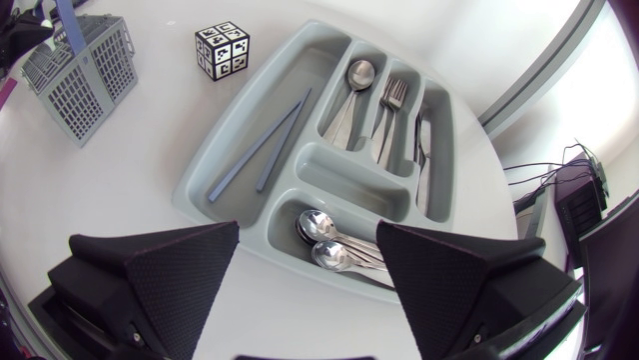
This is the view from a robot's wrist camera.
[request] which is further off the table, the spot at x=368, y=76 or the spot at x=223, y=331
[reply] The spot at x=368, y=76
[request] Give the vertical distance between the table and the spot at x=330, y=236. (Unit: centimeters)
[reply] 1.7 cm
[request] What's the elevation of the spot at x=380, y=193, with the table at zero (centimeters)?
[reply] 2.2 cm
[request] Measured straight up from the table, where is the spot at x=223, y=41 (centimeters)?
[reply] 6.1 cm
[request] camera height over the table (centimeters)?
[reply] 22.7 cm
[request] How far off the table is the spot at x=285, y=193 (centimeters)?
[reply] 4.0 cm
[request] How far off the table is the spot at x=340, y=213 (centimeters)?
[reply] 3.3 cm
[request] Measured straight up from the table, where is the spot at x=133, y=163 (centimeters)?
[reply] 0.0 cm
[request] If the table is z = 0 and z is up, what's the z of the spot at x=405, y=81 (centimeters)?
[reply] 3.4 cm
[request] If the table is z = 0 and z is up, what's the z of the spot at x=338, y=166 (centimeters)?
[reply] 3.1 cm
